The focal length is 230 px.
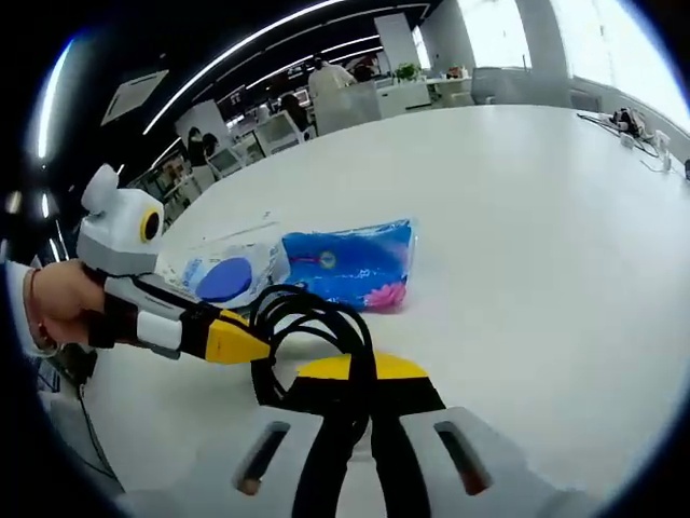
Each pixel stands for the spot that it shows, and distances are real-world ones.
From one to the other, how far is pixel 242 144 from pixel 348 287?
149.89 inches

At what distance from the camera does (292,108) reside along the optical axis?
7.058 ft

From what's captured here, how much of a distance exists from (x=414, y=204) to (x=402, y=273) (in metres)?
0.124

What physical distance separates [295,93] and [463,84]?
2289mm

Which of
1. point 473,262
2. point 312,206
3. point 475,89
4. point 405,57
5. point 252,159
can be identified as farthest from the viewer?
point 405,57

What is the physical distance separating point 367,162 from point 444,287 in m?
0.337

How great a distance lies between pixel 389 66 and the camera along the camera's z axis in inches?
154.07

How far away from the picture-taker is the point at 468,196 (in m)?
0.258

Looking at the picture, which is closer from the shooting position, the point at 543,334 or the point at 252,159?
the point at 543,334

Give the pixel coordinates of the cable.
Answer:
[313,324]

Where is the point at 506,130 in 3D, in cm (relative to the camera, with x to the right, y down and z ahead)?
(35.8, -29.2, 40.5)

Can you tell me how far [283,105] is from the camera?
2.155 meters

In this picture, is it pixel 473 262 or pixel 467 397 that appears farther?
pixel 473 262

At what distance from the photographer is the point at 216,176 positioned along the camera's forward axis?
9.649ft

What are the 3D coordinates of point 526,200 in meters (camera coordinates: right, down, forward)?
(0.208, -0.063, 0.220)

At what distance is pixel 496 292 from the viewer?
15.7 centimetres

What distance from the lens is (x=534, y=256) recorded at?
0.165 metres

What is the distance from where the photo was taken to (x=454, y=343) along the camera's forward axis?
0.141 metres
